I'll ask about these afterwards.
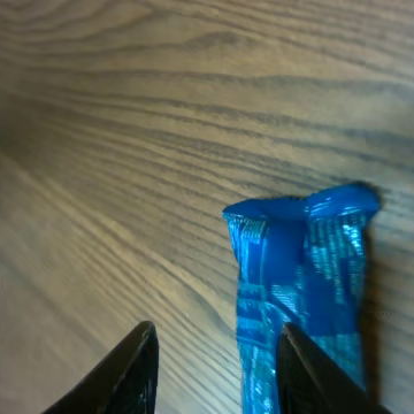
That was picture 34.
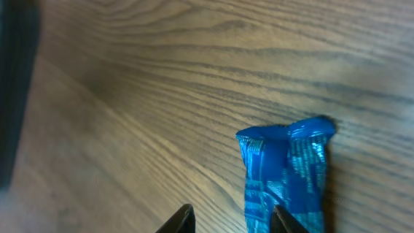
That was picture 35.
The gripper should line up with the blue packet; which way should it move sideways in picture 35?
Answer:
right
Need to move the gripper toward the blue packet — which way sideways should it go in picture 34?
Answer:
right
